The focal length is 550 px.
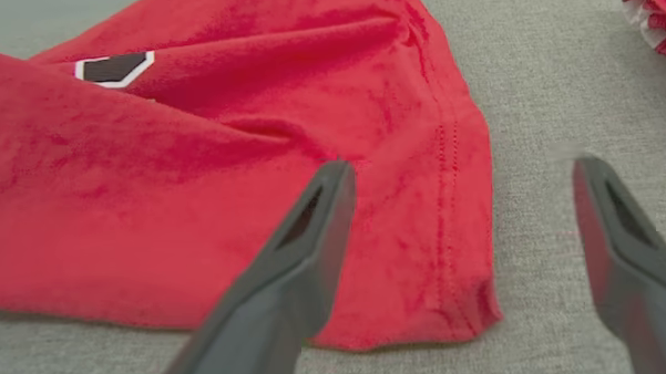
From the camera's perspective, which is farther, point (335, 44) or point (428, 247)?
point (335, 44)

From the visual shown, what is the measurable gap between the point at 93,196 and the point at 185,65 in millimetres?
64

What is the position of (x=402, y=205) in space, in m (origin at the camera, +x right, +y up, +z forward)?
(0.024, -0.006, 0.187)

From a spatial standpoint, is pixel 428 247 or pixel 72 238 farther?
pixel 72 238

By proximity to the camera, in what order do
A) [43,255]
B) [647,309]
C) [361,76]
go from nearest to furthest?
[647,309] < [43,255] < [361,76]

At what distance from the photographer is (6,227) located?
0.21 m

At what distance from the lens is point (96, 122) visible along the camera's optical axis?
0.22m

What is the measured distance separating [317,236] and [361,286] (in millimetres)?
92

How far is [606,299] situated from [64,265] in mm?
176

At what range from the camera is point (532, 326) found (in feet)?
0.53

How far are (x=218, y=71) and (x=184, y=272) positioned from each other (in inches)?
3.68

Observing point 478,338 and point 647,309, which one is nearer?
point 647,309

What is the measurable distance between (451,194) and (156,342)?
104 millimetres

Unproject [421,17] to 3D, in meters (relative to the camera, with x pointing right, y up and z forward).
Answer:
(0.044, 0.086, 0.267)

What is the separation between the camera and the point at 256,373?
0.235 ft

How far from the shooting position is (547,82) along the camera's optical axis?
239mm

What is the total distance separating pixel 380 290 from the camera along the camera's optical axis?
173 mm

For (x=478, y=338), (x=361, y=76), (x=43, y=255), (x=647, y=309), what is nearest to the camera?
(x=647, y=309)

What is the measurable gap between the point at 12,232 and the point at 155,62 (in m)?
0.08

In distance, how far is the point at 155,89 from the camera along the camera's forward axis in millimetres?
239

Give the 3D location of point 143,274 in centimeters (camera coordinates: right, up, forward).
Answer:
(-5.9, -2.8, 19.4)

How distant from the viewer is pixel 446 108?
0.678ft

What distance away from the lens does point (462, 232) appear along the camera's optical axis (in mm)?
172
